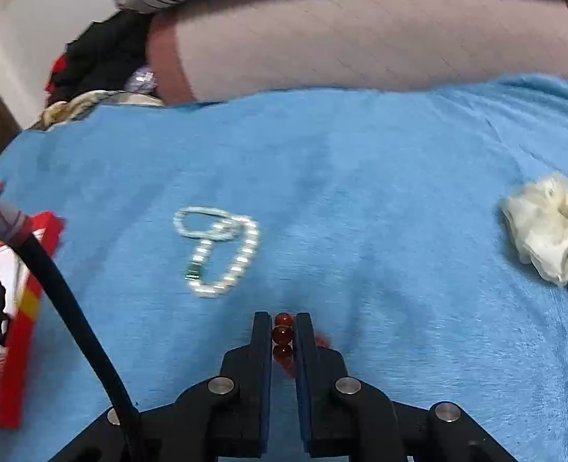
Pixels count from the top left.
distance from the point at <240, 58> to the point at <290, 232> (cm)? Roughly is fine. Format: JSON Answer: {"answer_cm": 32}
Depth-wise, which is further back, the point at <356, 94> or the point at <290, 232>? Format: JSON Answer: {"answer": "point at <356, 94>"}
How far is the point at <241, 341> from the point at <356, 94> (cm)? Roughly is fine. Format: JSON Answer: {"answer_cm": 34}
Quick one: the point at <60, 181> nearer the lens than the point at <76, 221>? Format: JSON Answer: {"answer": false}
